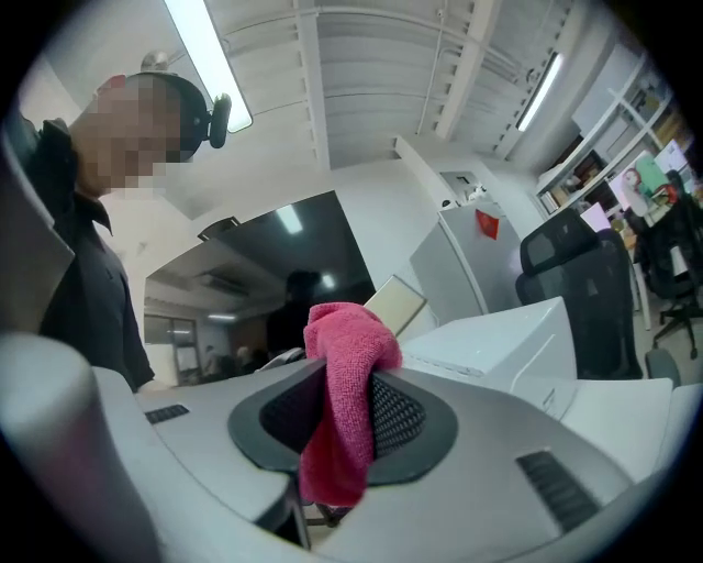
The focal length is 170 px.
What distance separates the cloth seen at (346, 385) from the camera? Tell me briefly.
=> Somewhere near 0.09 m.
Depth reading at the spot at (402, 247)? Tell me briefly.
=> 1.31 m.
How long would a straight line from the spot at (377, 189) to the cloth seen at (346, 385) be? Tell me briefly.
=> Estimated: 1.73 m.
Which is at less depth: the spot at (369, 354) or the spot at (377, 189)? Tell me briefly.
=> That's the spot at (369, 354).
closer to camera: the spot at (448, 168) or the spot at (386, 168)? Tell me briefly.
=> The spot at (448, 168) is in front.
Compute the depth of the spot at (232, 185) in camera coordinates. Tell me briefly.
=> Somewhere near 1.51 m.
